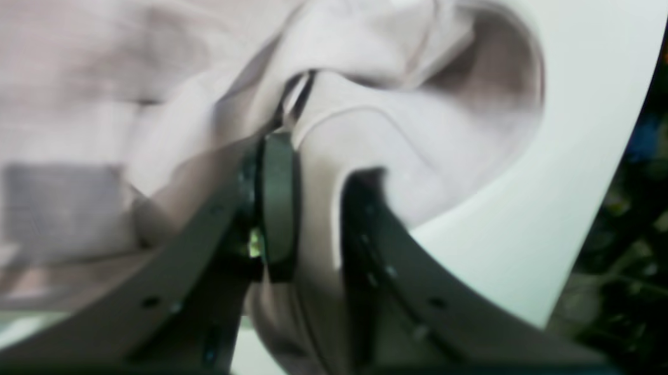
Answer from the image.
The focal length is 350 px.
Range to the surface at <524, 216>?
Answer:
347 millimeters
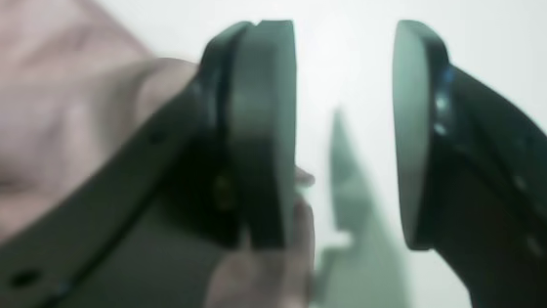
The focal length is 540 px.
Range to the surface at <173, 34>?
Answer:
201 millimeters
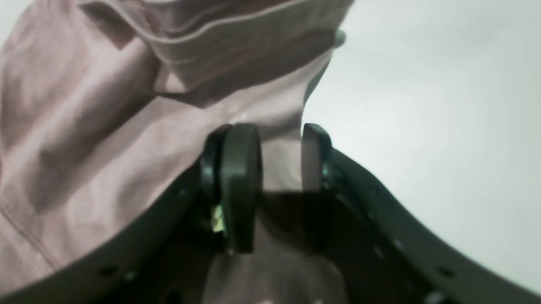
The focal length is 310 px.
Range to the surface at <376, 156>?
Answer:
108 millimeters
